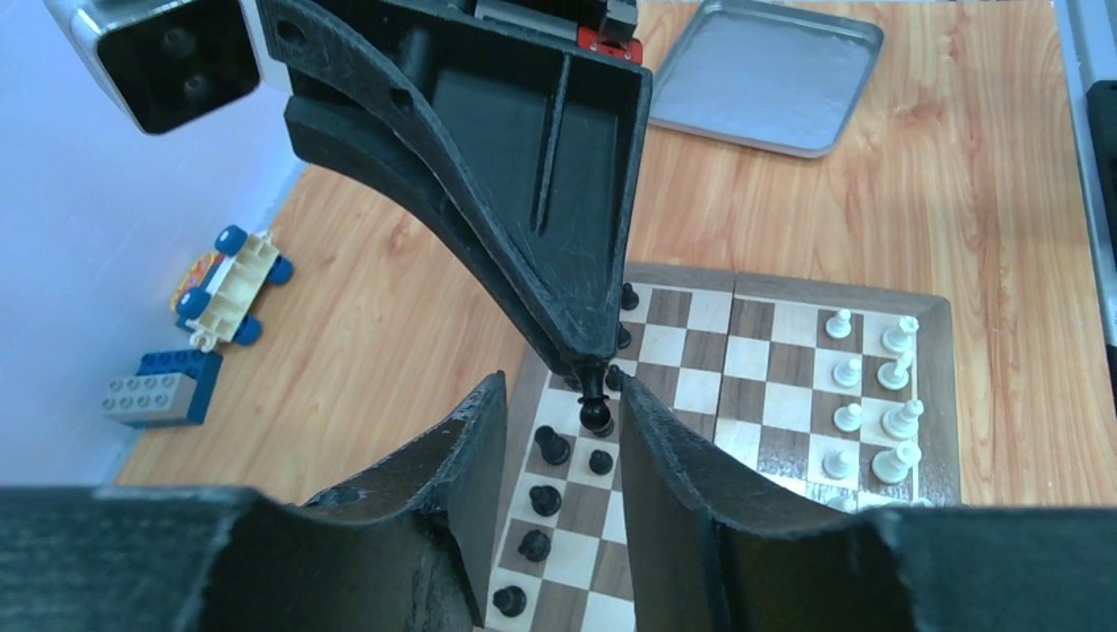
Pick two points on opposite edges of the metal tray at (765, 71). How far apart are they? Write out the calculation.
Actual size ≈ 18.7 cm
Edges: (669, 55), (860, 94)
Size in pixels = sqrt((860 - 669)^2 + (94 - 55)^2) = 195 px
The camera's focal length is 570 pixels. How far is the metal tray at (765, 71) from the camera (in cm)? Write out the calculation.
Depth = focal length * actual size / size in pixels = 570 * 18.7 / 195 = 54.7 cm
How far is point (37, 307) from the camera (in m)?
0.41
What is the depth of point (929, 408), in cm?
35.6
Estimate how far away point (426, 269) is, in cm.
51.2
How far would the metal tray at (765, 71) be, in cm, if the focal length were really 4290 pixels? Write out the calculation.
Depth = focal length * actual size / size in pixels = 4290 * 18.7 / 195 = 411.4 cm
